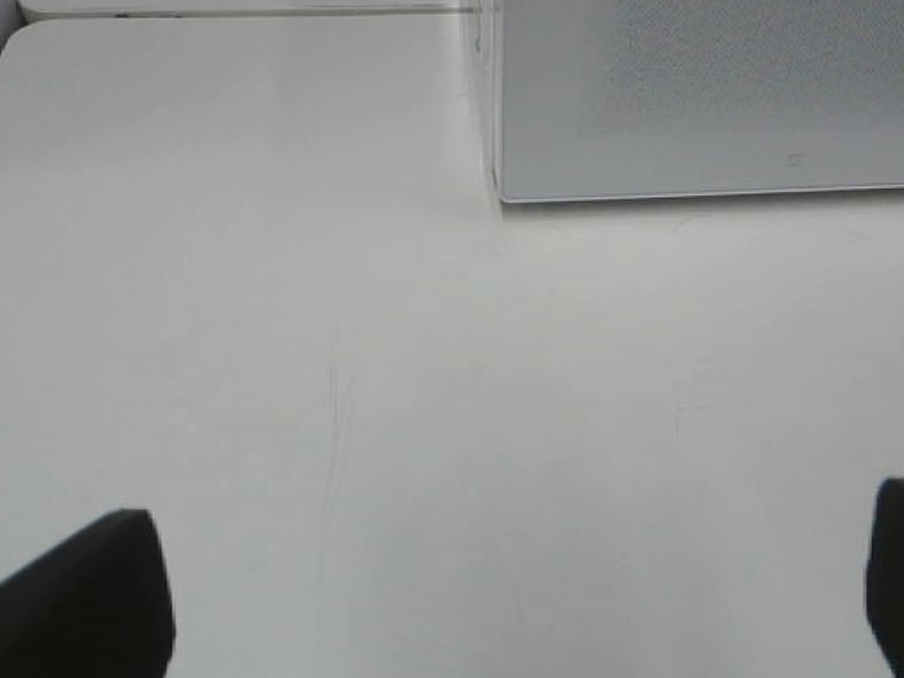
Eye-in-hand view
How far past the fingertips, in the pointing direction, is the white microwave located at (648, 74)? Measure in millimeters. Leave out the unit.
392

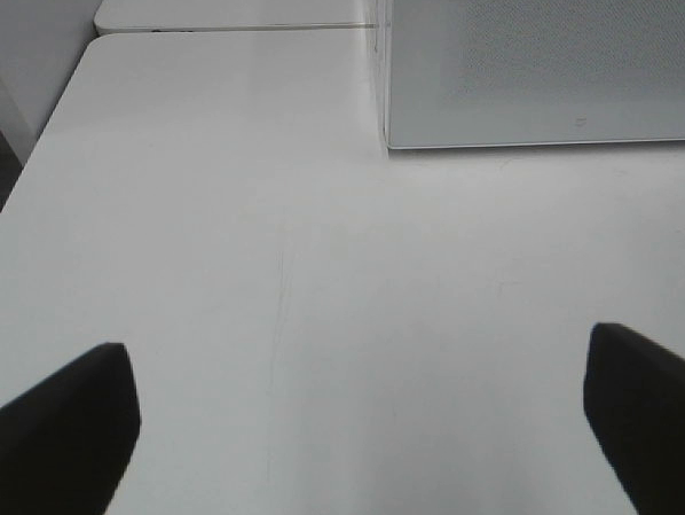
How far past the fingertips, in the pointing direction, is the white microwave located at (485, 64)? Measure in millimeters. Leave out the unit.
366

